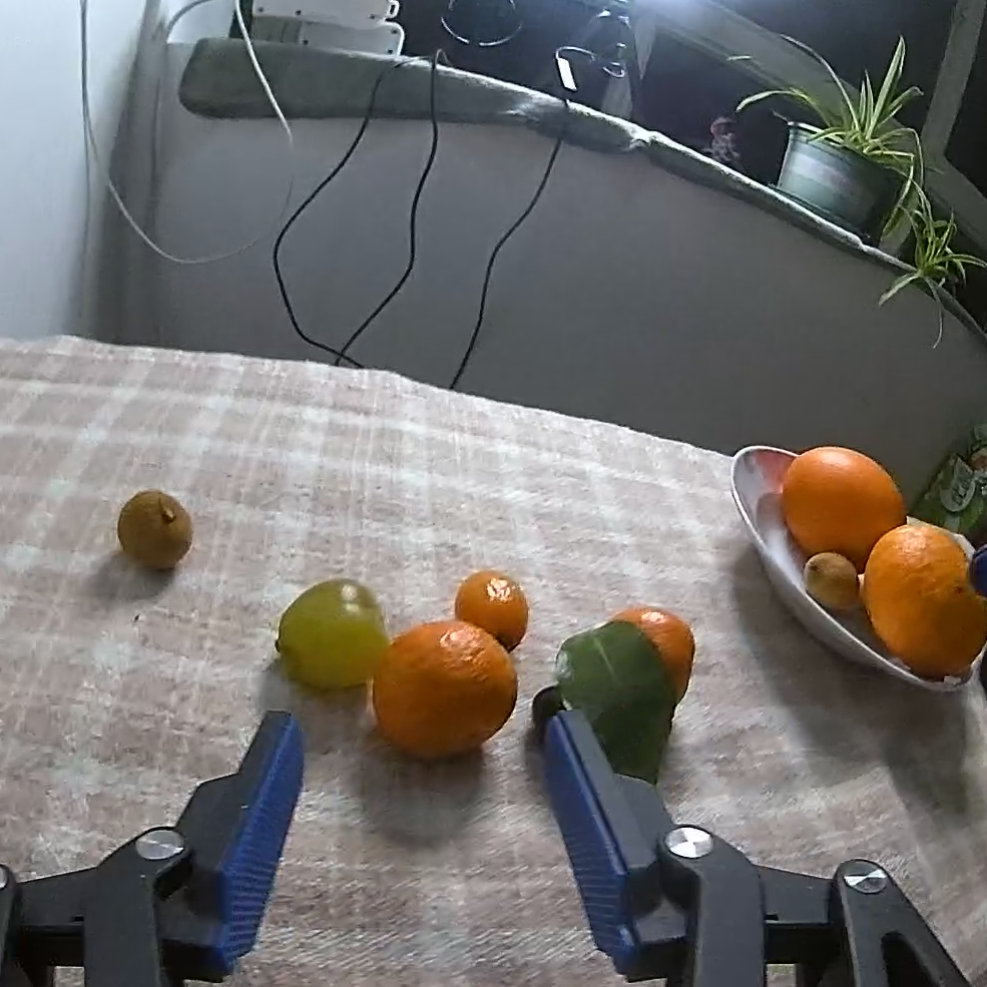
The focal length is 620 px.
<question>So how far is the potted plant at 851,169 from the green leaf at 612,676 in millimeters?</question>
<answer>754 millimeters</answer>
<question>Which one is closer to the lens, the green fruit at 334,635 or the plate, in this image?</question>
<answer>the green fruit</answer>
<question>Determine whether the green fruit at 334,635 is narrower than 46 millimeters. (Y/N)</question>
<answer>Y</answer>
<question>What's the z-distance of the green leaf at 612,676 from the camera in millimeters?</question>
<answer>171 millimeters</answer>
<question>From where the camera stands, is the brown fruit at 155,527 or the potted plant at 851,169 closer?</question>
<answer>the brown fruit</answer>
